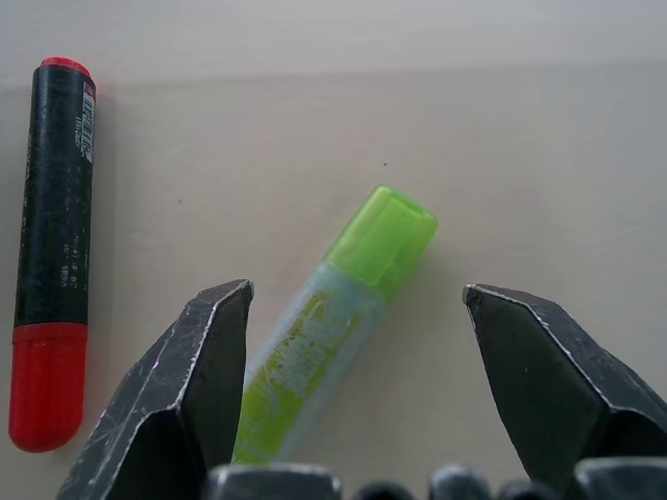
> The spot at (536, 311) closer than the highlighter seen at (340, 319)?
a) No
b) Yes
b
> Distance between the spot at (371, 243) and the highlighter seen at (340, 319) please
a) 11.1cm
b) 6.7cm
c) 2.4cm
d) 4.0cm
c
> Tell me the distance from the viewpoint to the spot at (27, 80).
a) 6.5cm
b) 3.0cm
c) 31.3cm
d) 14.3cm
d
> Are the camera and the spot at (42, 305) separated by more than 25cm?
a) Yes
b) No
b
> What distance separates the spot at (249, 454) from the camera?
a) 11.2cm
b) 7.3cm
a
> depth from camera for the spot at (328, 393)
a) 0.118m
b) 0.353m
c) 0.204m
a
